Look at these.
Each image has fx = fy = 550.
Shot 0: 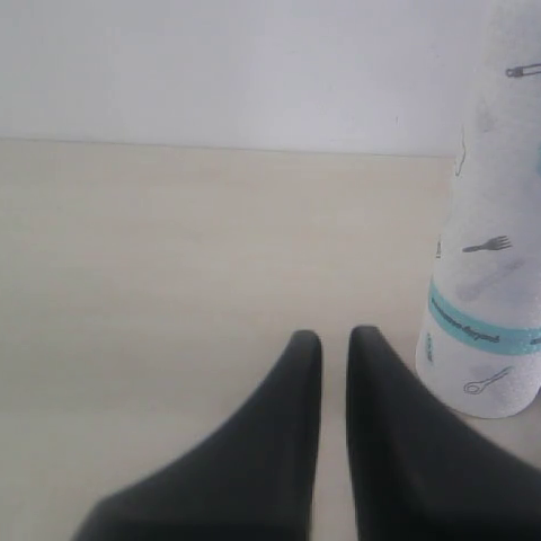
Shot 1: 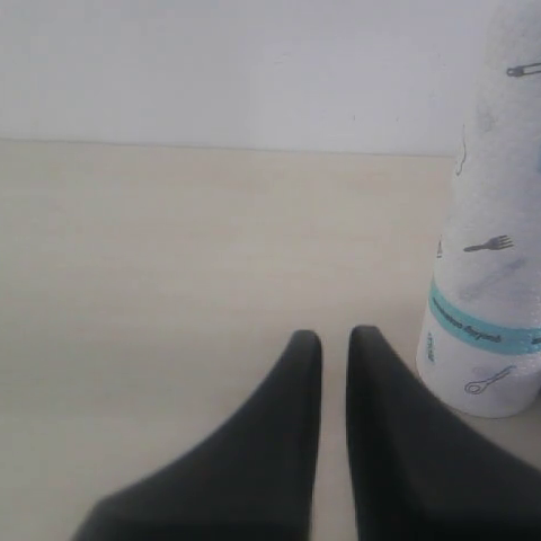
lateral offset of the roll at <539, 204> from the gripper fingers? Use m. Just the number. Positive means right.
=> +0.093
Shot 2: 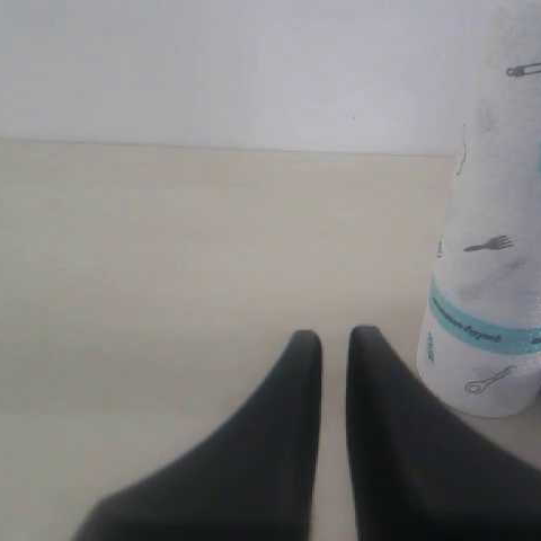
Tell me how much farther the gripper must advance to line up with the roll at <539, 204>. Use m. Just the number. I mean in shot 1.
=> 0.148
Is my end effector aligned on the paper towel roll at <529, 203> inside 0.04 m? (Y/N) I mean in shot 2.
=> N
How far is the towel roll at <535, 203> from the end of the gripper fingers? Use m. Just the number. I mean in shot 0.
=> 0.174
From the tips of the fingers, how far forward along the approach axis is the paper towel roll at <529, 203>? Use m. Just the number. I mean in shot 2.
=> 0.150
